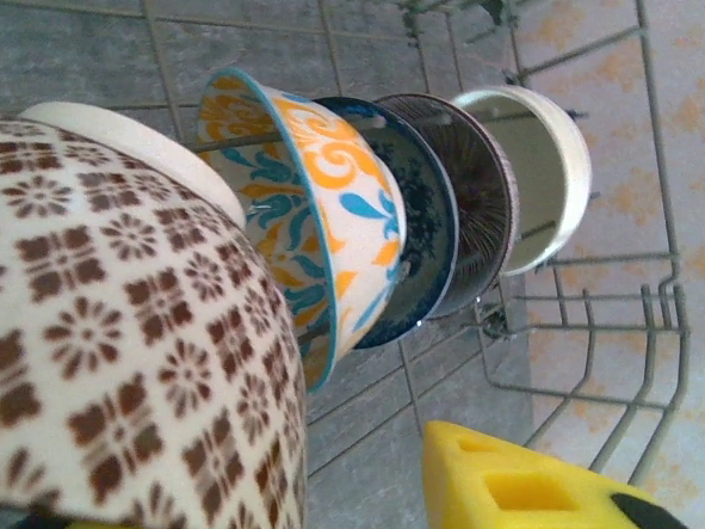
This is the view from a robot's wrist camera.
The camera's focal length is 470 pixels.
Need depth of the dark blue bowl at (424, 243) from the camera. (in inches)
7.5
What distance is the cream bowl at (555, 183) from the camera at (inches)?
9.9
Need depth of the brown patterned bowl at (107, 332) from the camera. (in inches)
2.2
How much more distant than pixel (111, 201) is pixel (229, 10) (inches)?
8.0
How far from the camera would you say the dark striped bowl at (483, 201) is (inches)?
8.3
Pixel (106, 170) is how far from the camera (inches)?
3.0
